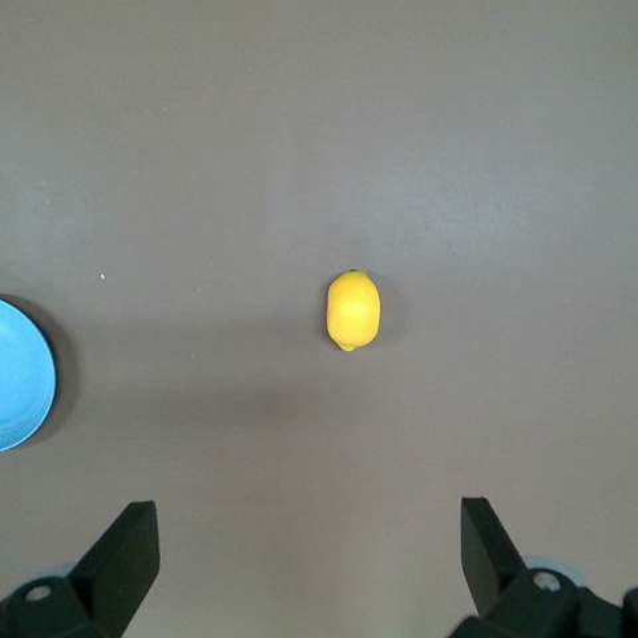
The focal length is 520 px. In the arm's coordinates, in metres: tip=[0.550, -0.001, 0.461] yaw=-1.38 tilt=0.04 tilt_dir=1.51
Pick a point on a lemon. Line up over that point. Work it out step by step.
Lemon: pixel (354, 313)
Spot straight below the gripper: (343, 335)
Error right in the picture: about 0.012 m
Error up in the picture: about 0.026 m
Picture right, in the arm's axes = (cos(yaw), sin(yaw)) = (cos(-1.38), sin(-1.38)) = (0.190, -0.982)
Picture up, in the arm's axes = (-sin(yaw), cos(yaw)) = (0.982, 0.190)
Move = error right * picture right + error up * picture up = 0.012 * (0.190, -0.982) + 0.026 * (0.982, 0.190) = (0.028, -0.007) m
Goal = tip + move = (0.550, -0.001) + (0.028, -0.007) = (0.578, -0.008) m
Distance to move = sqrt(0.028^2 + (-0.007)^2) = 0.029 m
Already lined up (within 0.02 m)? 0.029 >= 0.02, so no
